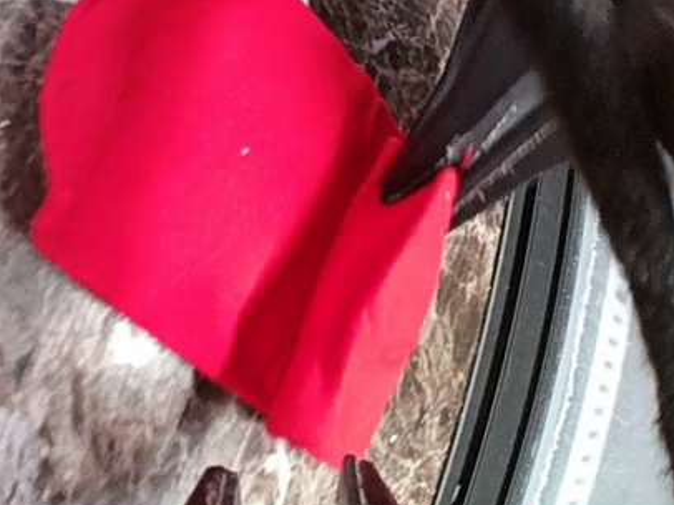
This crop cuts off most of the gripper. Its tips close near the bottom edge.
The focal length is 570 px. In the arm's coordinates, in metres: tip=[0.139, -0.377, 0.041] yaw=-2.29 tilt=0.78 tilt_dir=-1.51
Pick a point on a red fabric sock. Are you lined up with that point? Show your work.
Red fabric sock: pixel (218, 137)
Going straight down, the gripper lands at: (207, 436)
Offset right in the picture ≈ -0.001 m
Offset up in the picture ≈ 0.063 m
Picture right, in the arm's axes = (cos(yaw), sin(yaw)) = (cos(-2.29), sin(-2.29)) = (-0.659, -0.752)
Picture up, in the arm's axes = (-sin(yaw), cos(yaw)) = (0.752, -0.659)
Move = offset right × picture right + offset up × picture up = -0.001 × (-0.659, -0.752) + 0.063 × (0.752, -0.659) = (0.048, -0.041) m
Target = tip + move = (0.139, -0.377) + (0.048, -0.041) = (0.187, -0.418) m
Length of the move = √(0.048² + (-0.041)²) = 0.063 m
Lined up (within 0.02 m)? 0.063 ≥ 0.02, so no
